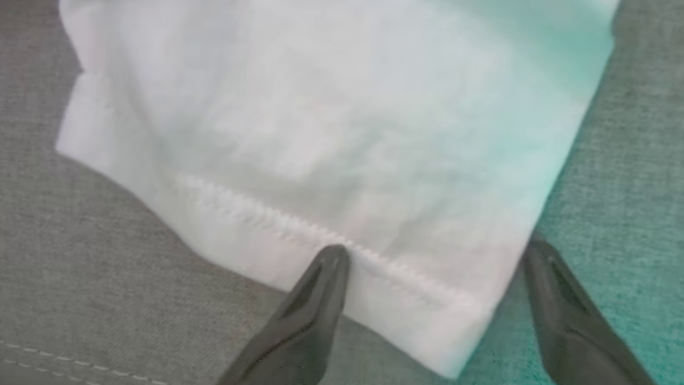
Camera distance of point (621, 139) (cm)?
8.7 cm

Which is at a greater distance from the camera, point (526, 71) or point (46, 305)?
point (46, 305)

In terms of depth, which comes first from the camera: point (91, 224) or the white sleeve at (337, 70)?
the white sleeve at (337, 70)

Point (91, 224) and the white sleeve at (337, 70): distance (cm)?
8.1 cm

closer one? point (319, 20) / point (246, 367)
point (246, 367)

Along the viewing direction, how far away is point (118, 200) (cm)?
13.0 cm

